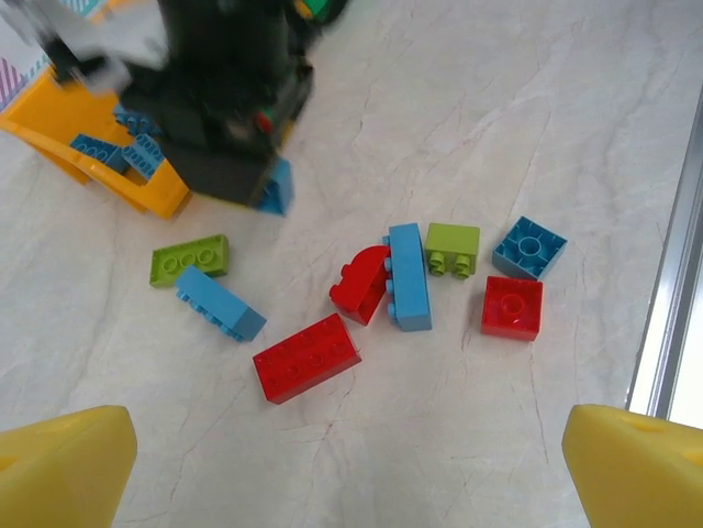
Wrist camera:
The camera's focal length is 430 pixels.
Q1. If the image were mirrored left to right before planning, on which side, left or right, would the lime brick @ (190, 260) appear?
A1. right

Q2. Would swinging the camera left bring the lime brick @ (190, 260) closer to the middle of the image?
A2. yes

